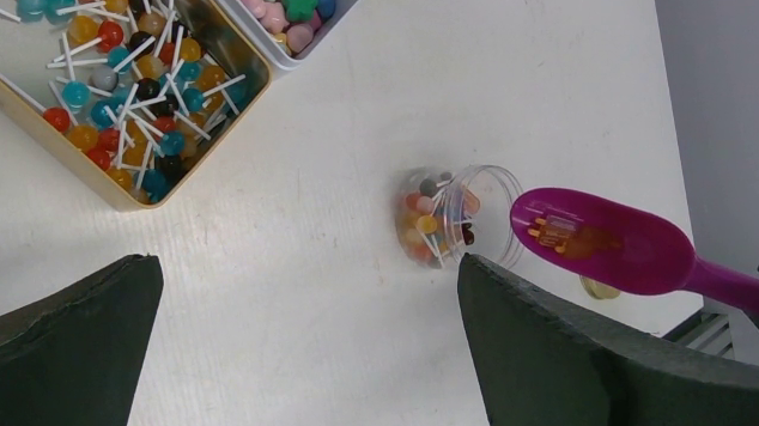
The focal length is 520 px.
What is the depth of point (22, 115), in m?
0.26
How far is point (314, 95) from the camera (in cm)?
38.1
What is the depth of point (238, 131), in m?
0.35
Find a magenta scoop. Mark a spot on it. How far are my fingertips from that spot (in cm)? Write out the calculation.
Where the fingertips would meet: pixel (306, 266), depth ≈ 14.9 cm
Magenta scoop: pixel (605, 239), depth ≈ 37.3 cm
Forward = object depth - fingertip depth = 37.3 - 14.9 = 22.4 cm
Right of the fingertips ≈ 21.4 cm
Down from the fingertips ≈ 0.9 cm
Total distance = sqrt(forward^2 + right^2 + down^2) = sqrt(22.4^2 + 21.4^2 + 0.9^2) = 31.0 cm
